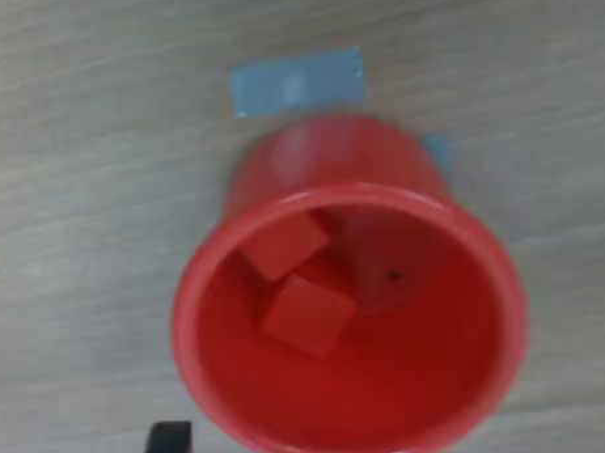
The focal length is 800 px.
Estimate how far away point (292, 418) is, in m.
0.246
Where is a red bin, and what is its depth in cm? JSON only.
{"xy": [351, 324], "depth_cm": 28.9}
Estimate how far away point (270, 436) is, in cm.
23.6
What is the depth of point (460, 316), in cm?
24.7
